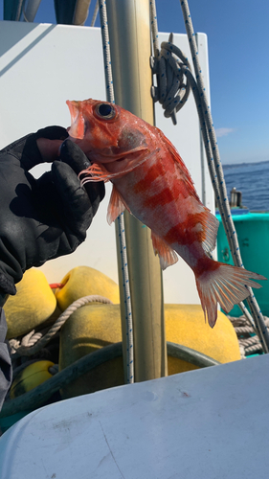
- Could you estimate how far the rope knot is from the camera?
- about 79.1 cm
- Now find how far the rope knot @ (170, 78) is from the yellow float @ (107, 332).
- about 64.0 cm
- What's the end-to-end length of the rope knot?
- about 18.4 cm
